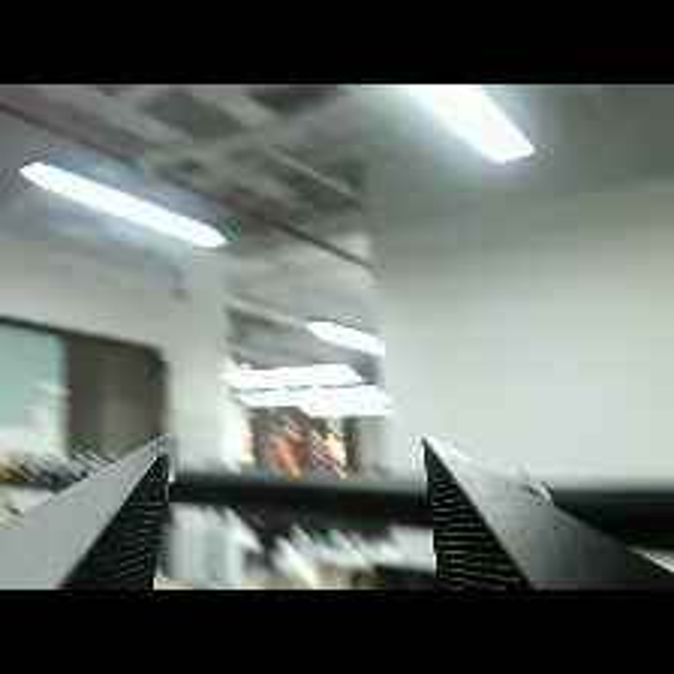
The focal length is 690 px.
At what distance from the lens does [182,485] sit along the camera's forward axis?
2.101 feet
